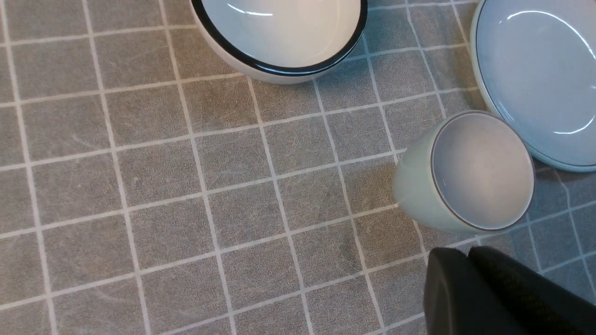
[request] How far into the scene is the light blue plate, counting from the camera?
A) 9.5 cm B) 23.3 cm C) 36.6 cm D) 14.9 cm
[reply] C
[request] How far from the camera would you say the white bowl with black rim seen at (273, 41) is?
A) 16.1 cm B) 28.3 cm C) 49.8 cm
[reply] B
